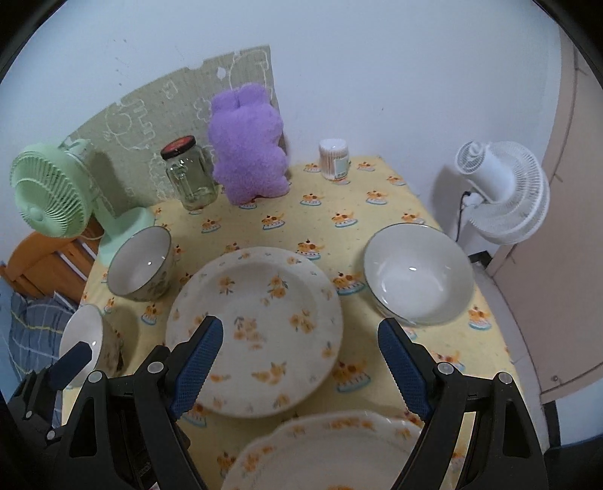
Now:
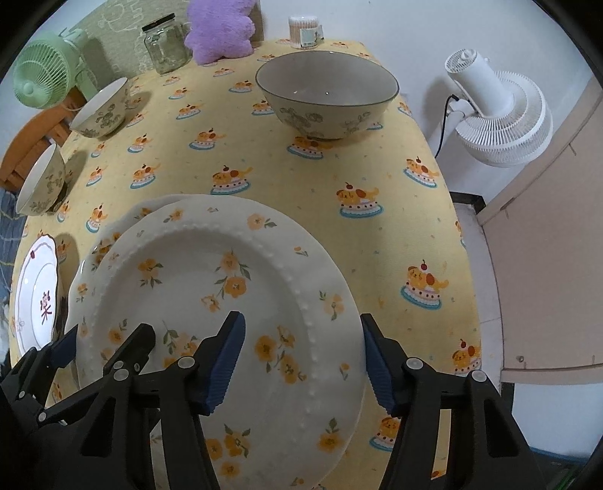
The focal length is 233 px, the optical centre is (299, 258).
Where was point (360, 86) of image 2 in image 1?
[434, 259]
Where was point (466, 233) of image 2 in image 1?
[480, 290]
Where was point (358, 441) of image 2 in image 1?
out of view
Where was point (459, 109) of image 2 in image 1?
[472, 202]
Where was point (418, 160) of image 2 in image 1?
[476, 307]
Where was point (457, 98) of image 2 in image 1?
[469, 193]
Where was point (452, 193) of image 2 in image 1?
hidden
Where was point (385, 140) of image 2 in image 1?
hidden
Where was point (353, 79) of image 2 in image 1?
[427, 253]
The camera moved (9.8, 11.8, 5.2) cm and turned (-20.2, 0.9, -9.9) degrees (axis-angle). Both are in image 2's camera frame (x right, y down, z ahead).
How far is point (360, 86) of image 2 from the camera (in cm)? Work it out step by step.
In image 1: (434, 259)
Lens distortion: too large to triangulate
Depth by eye: about 18.2 cm
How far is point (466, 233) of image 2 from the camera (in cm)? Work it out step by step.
In image 1: (480, 290)
Lens distortion: too large to triangulate
Depth by eye: about 95.1 cm
